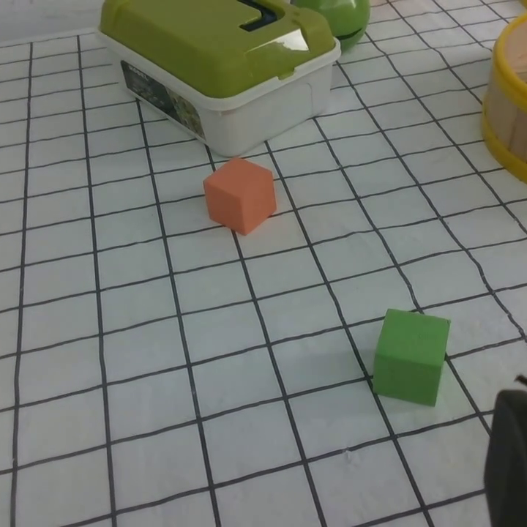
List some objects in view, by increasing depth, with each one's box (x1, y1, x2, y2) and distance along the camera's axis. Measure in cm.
green cube: [373, 309, 450, 406], 33.9 cm
orange cube: [203, 158, 277, 235], 44.5 cm

